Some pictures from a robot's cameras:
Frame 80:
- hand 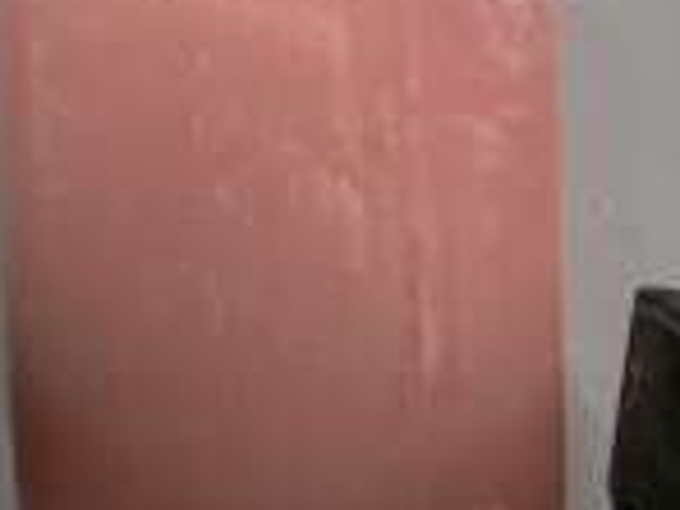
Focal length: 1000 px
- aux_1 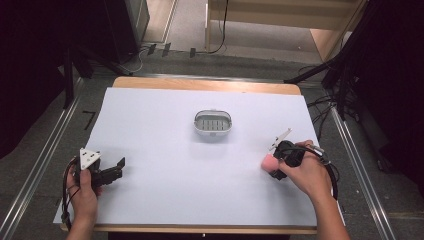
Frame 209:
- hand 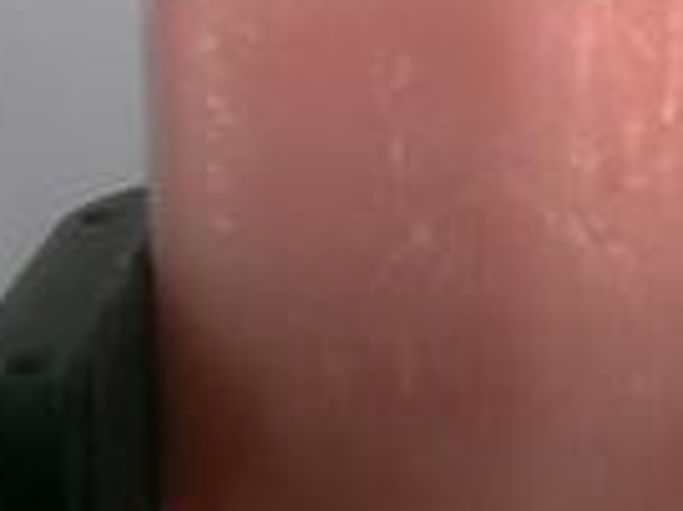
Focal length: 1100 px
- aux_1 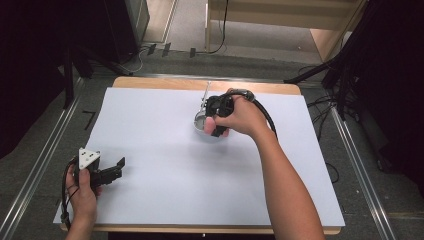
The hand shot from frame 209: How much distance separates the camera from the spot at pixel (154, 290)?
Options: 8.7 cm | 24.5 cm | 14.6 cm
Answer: 8.7 cm
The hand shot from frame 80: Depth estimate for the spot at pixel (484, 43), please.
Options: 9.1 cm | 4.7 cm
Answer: 9.1 cm
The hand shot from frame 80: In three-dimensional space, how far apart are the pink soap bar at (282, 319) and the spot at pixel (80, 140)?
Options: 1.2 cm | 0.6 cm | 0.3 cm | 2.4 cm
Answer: 2.4 cm
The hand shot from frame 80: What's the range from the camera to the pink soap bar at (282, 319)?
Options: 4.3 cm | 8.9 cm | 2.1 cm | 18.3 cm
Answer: 8.9 cm
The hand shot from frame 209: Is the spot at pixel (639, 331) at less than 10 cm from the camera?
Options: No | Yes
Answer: Yes
